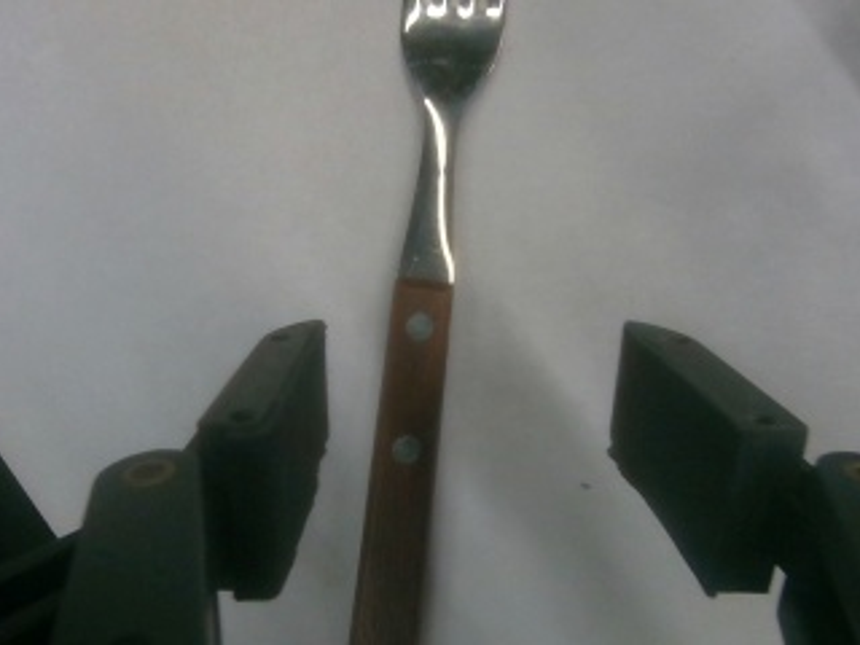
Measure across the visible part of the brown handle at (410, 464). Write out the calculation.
Actual size ≈ 1.4 cm
Edges: (371, 461), (433, 467)
Apparent size = sqrt((433 - 371)^2 + (467 - 461)^2) = 62 px
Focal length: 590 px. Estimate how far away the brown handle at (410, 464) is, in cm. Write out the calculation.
Depth = focal length * actual size / apparent size = 590 * 1.4 / 62 = 13.3 cm
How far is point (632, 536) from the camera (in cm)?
13.8
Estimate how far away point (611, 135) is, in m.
0.139
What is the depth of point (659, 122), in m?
0.139
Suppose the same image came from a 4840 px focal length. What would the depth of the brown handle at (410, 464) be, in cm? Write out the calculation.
Depth = focal length * actual size / apparent size = 4840 * 1.4 / 62 = 109.3 cm
